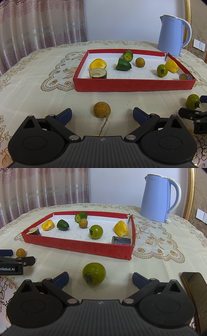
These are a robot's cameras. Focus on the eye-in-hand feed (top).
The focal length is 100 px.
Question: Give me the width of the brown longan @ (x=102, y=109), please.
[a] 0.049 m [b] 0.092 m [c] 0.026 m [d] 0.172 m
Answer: c

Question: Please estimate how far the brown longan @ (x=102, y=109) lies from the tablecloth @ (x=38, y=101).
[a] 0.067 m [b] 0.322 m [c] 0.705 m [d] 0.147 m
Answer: d

